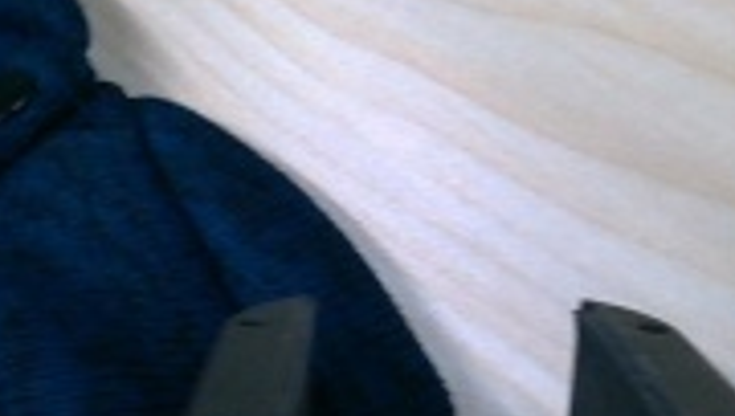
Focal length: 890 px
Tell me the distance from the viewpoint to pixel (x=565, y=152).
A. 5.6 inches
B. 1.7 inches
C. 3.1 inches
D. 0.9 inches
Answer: A.
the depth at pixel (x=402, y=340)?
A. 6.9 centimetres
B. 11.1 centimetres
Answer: B.
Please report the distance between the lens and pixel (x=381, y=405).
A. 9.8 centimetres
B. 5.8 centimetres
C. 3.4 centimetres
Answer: A.
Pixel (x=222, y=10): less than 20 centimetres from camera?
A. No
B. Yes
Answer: B.
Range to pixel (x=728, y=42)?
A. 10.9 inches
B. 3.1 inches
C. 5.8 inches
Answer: C.
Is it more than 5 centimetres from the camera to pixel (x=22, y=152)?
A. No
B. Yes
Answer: B.
